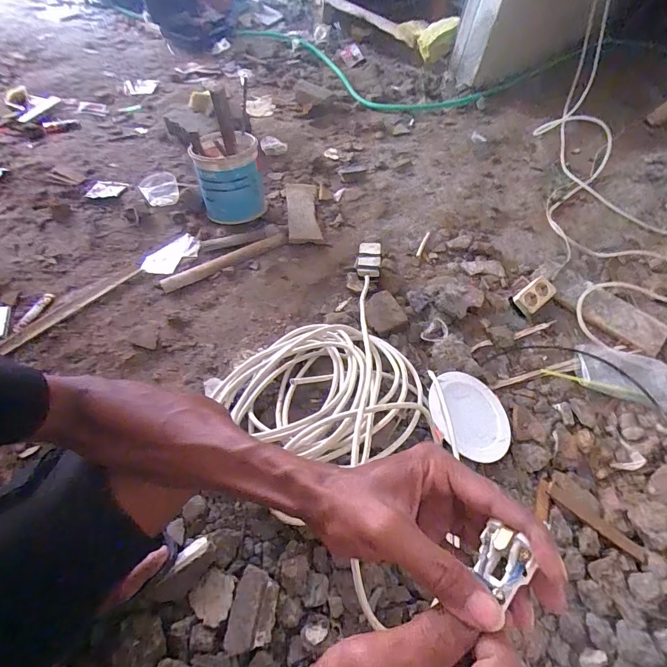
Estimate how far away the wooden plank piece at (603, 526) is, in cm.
67.1
